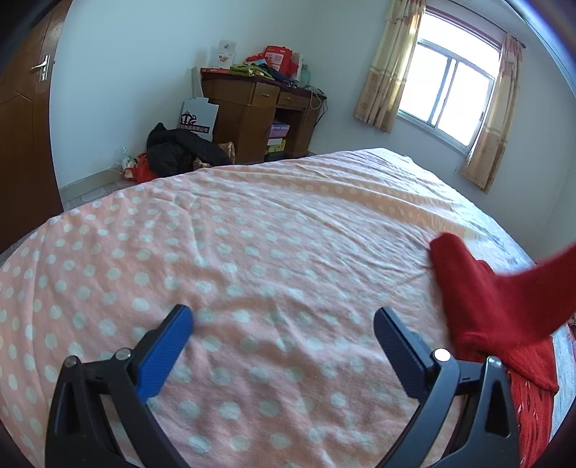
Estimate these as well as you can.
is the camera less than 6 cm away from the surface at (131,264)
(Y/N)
N

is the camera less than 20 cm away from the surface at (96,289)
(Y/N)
Y

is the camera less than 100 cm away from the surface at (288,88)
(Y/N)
N

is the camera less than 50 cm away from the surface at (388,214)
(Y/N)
Y

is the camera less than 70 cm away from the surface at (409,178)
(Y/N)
Y

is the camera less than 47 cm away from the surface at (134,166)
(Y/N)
N

